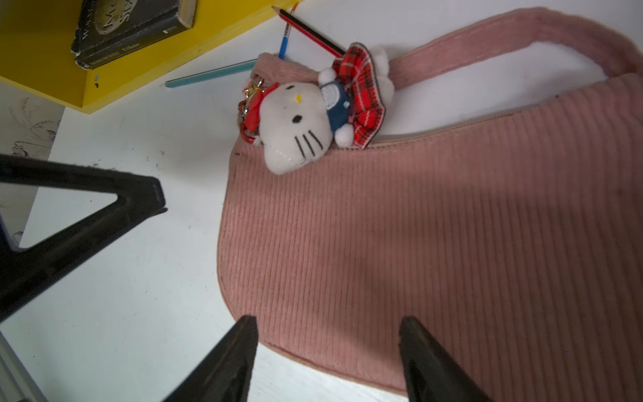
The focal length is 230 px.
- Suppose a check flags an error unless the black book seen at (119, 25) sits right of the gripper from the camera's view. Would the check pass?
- No
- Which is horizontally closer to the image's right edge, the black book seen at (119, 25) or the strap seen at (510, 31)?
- The strap
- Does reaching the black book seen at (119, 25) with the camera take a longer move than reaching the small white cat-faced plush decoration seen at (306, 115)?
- Yes
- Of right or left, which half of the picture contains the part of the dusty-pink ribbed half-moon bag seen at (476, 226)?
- Right
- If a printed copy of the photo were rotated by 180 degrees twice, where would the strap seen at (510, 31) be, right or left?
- Right
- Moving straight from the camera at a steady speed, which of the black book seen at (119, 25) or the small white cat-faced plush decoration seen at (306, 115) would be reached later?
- The black book
